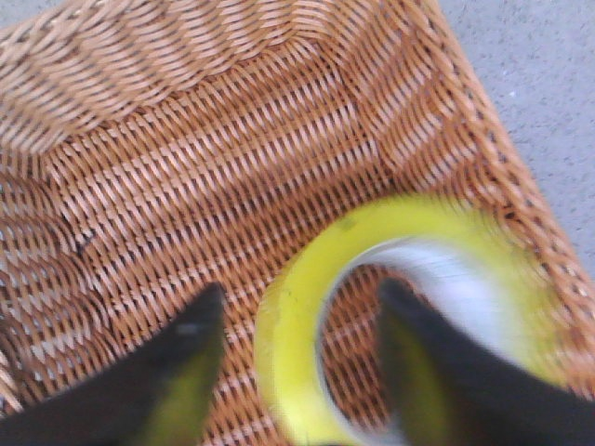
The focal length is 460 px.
| fingertips → the tape | 12.4 cm |
| fingertips → the brown basket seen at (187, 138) | 15.7 cm |
